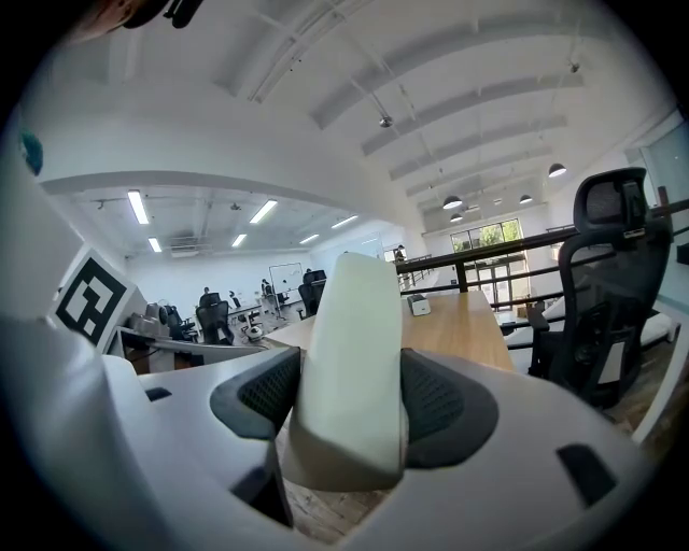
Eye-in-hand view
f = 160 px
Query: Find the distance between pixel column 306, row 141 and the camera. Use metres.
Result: 2.140 m
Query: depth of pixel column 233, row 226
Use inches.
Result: 186.5 in
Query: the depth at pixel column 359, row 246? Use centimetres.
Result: 600.8 cm
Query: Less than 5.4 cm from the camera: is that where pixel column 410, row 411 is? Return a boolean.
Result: false
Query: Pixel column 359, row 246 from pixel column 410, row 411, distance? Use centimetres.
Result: 603.4 cm
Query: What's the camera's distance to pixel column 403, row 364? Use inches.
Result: 3.3 in
